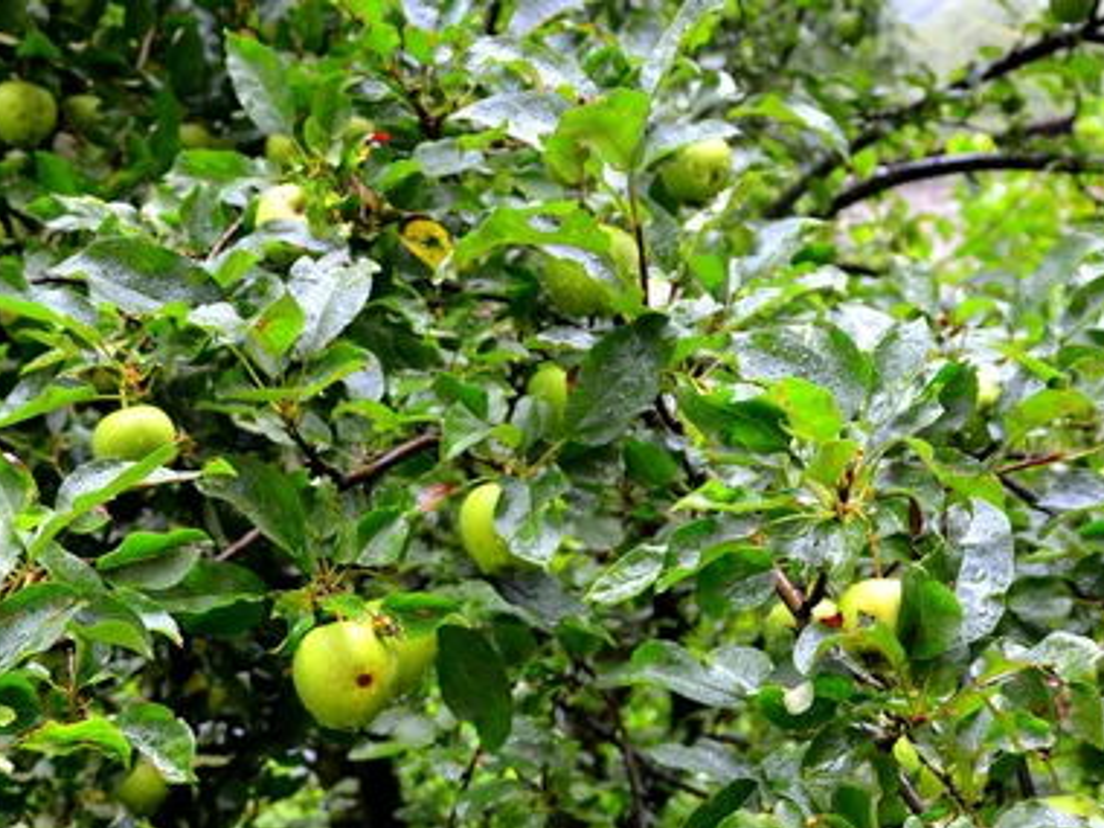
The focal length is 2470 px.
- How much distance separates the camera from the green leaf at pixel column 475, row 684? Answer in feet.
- 4.7 ft
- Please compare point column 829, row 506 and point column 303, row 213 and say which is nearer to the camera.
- Point column 829, row 506
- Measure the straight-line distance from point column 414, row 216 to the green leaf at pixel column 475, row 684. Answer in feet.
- 1.0 ft
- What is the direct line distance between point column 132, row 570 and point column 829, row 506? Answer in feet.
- 1.2 ft
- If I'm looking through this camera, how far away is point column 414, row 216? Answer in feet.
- 5.0 ft
